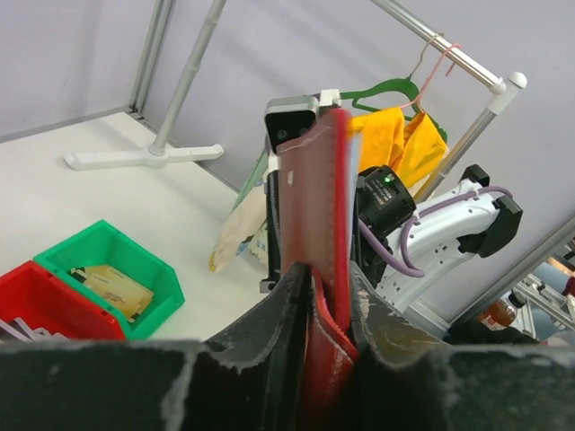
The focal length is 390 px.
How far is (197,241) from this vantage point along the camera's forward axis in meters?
0.803

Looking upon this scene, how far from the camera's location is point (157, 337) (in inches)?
24.60

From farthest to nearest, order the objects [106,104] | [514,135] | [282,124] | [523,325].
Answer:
[523,325]
[106,104]
[514,135]
[282,124]

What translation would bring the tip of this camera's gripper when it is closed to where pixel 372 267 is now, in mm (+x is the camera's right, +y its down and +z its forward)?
(81, 38, 275)

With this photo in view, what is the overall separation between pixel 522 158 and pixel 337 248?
0.808 meters

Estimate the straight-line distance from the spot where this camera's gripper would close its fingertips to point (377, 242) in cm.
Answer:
25.1

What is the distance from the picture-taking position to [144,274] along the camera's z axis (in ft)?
2.137

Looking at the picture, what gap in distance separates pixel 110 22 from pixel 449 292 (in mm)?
987

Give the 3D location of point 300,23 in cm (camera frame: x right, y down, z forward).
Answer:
(3.0, -41.0, 83.1)

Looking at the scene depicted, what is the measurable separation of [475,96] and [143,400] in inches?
33.07

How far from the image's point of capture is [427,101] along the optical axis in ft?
2.551

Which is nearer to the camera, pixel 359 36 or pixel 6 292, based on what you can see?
pixel 6 292

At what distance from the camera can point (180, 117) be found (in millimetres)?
1060

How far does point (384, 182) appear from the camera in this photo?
36.6 cm

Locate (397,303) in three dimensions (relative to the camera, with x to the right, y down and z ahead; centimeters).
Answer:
(18.4, 14.6, 63.2)

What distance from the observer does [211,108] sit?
3.307 ft

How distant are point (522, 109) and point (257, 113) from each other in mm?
587

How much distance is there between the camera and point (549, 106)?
68.9 centimetres

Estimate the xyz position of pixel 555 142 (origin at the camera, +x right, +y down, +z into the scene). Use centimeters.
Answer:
(52.8, -14.5, 70.8)

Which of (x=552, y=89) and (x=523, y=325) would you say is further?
(x=523, y=325)

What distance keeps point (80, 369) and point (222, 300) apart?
2.335ft

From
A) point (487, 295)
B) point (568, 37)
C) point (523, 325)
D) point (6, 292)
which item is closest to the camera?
point (6, 292)

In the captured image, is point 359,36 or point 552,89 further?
point 359,36

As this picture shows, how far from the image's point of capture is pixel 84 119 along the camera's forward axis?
3.101ft

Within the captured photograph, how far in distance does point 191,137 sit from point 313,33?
43.3 cm

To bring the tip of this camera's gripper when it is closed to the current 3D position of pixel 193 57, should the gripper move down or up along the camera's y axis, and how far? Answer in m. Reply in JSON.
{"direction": "up", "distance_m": 0.322}

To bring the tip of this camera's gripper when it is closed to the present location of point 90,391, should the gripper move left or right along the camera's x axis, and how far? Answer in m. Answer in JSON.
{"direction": "left", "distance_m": 0.030}
